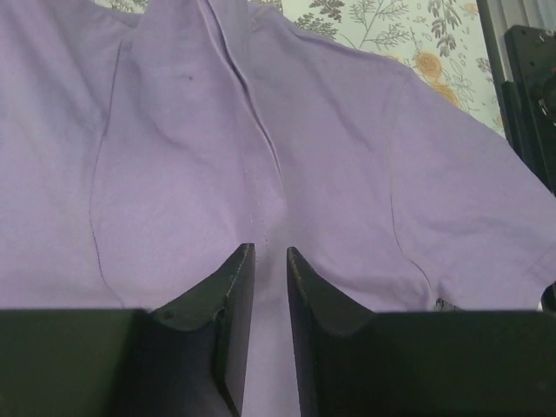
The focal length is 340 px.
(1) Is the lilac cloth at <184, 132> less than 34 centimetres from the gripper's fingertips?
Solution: Yes.
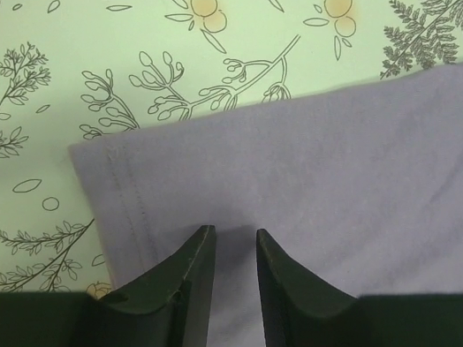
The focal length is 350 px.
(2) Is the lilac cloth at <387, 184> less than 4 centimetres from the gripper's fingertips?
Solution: No.
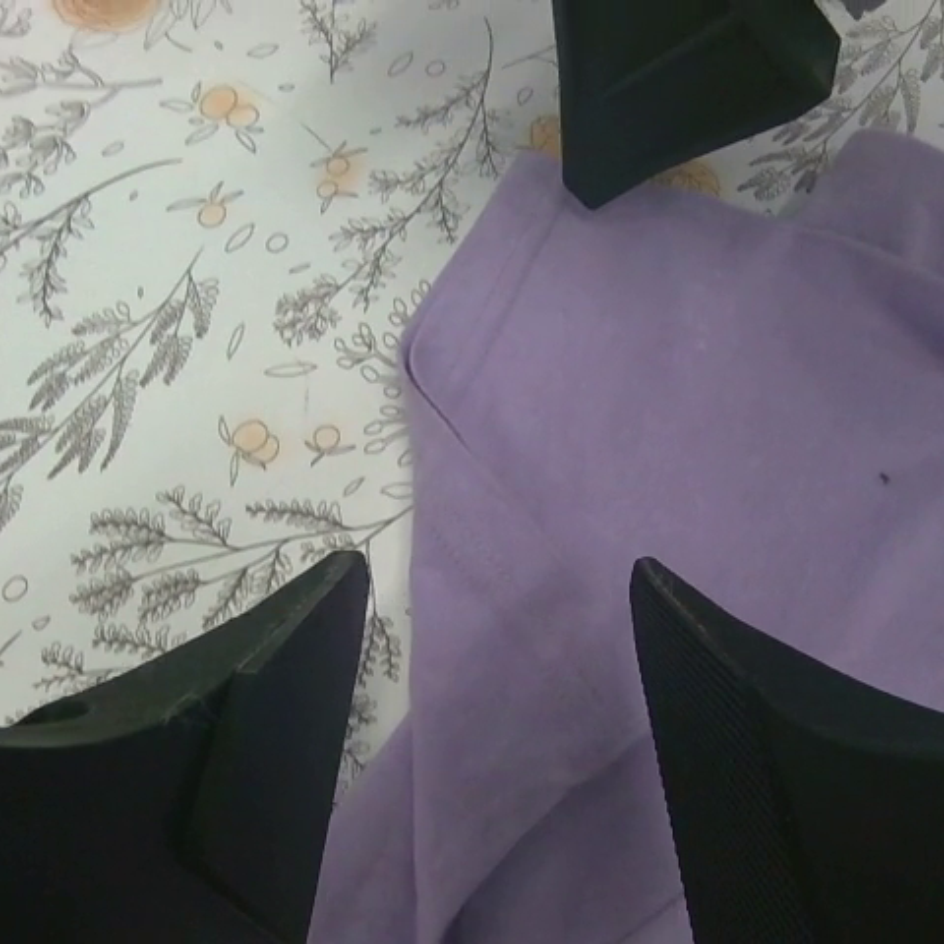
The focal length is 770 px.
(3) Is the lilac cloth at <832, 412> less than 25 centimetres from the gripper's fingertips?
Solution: Yes.
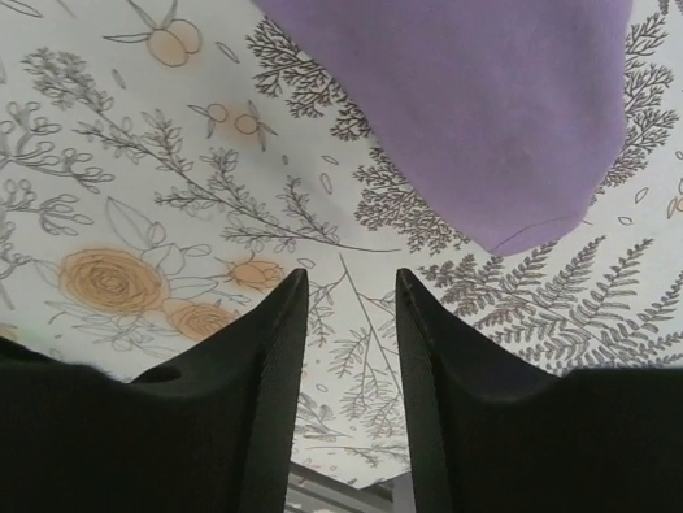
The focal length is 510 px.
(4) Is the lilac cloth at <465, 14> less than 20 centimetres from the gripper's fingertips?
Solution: Yes.
